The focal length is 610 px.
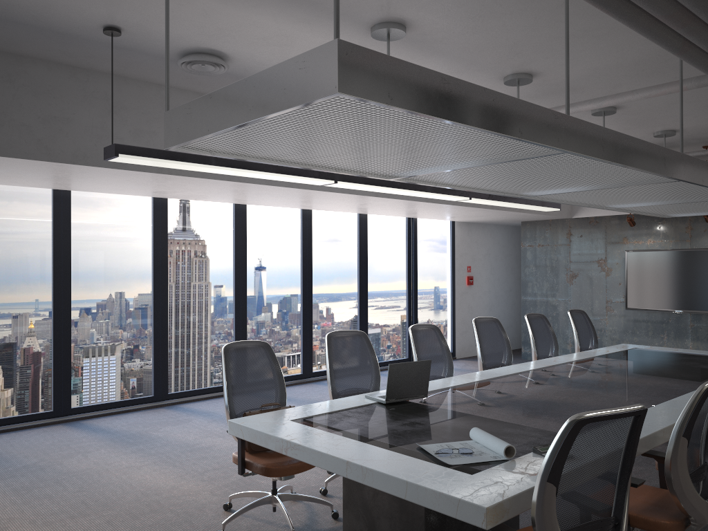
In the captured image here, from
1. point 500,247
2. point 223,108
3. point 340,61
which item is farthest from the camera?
point 500,247

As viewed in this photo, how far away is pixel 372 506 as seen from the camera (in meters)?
3.35

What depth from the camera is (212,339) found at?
8.07 m

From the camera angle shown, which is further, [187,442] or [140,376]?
[140,376]

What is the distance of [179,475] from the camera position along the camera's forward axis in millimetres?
4989

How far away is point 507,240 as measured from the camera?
1255 centimetres

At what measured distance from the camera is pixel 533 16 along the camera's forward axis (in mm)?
4083

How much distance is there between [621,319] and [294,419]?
25.5ft

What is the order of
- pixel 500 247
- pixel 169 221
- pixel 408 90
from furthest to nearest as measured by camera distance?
pixel 500 247, pixel 169 221, pixel 408 90

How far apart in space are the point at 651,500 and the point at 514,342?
9.63m

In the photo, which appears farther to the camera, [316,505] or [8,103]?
[8,103]

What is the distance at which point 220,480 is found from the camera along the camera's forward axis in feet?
16.0

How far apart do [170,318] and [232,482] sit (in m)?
3.32

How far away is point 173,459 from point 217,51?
347cm

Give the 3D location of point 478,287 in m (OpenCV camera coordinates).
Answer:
(2.40, 0.42, 11.85)

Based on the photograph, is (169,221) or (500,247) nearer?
(169,221)

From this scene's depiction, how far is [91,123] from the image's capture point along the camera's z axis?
5135mm

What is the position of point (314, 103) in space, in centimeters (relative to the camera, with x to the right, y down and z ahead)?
(-15, -61, 230)

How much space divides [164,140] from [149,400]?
5099 millimetres

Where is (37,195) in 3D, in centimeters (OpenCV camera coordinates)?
(-343, -76, 665)

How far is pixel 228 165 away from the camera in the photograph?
4.80m

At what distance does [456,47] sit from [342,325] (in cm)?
569

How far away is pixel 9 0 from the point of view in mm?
3808
